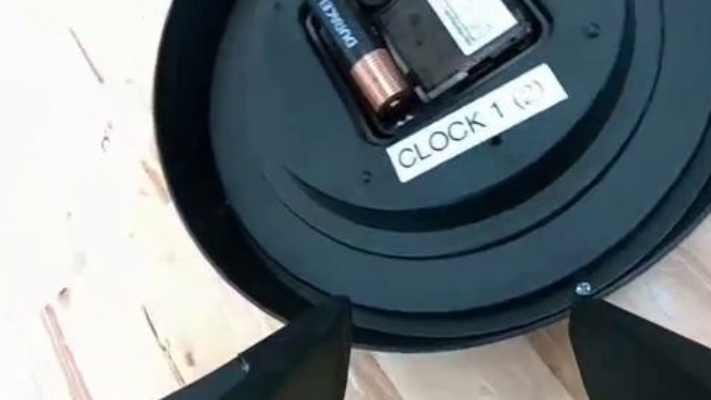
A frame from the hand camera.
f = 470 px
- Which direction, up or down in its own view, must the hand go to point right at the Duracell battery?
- The answer is up.
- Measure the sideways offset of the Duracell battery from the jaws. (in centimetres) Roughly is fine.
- Something like 3 centimetres left.
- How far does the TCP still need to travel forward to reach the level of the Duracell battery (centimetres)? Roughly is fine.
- The Duracell battery: 7 centimetres.
